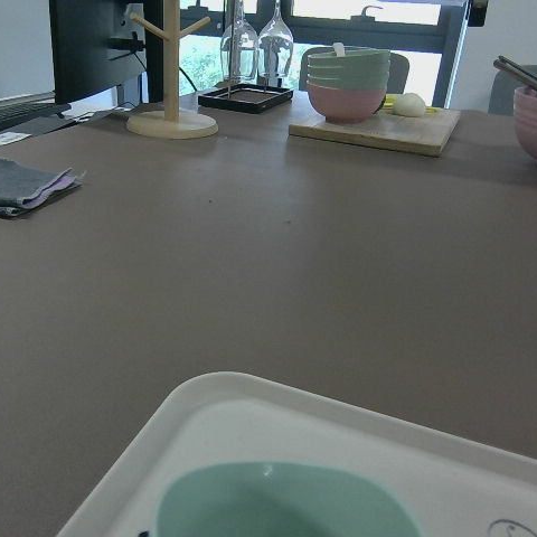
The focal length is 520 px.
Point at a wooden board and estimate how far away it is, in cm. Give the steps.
Location: (423, 134)
Endpoints: (289, 132), (451, 132)
Span in the image = 451 − 289 = 162 px
Real span ≈ 26.2 cm
Depth = focal length × real span ÷ span in the image = 520 × 26.2 ÷ 162 = 84.1 cm
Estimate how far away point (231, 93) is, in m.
1.10
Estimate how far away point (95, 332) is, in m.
0.34
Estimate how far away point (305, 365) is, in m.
0.32
